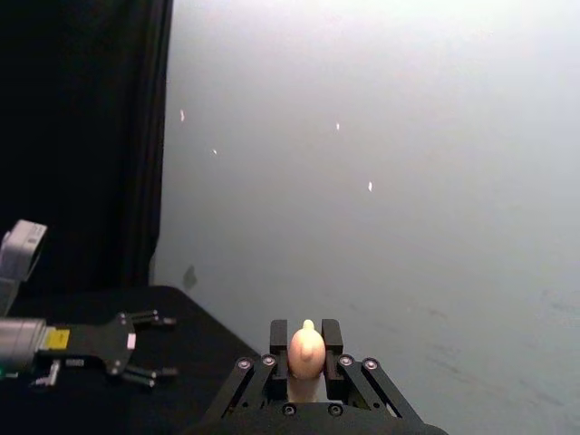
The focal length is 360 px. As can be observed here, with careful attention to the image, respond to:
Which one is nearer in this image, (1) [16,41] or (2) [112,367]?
(2) [112,367]

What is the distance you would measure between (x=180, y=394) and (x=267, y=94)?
1.792ft

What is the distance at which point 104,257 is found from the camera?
1009mm

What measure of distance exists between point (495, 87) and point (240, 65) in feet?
1.705

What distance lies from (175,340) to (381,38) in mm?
639

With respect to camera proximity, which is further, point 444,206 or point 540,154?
point 444,206

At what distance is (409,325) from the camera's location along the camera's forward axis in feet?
1.555

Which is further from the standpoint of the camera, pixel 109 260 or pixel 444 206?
pixel 109 260

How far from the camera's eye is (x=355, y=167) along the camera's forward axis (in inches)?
21.20

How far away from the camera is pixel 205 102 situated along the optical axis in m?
0.854

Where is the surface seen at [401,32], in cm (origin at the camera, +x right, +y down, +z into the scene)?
(15.5, -25.5, 48.6)

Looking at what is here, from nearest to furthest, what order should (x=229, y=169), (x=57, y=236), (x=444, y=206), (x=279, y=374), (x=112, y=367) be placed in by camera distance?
(x=279, y=374) < (x=112, y=367) < (x=444, y=206) < (x=229, y=169) < (x=57, y=236)

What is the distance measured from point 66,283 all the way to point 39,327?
0.661 m

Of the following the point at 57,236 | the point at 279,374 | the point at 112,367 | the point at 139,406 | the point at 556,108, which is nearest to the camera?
the point at 279,374

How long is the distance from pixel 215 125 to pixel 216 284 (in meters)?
0.365

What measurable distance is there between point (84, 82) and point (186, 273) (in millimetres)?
548

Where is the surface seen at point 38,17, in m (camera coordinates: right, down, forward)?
(-0.578, -0.464, 0.820)

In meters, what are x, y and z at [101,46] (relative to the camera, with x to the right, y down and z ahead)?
(-0.479, -0.441, 0.910)

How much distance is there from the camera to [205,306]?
33.32 inches

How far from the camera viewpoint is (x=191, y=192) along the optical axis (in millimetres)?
897

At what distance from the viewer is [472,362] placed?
41.5cm

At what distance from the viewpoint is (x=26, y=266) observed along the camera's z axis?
0.313 m

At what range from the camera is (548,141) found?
14.31 inches
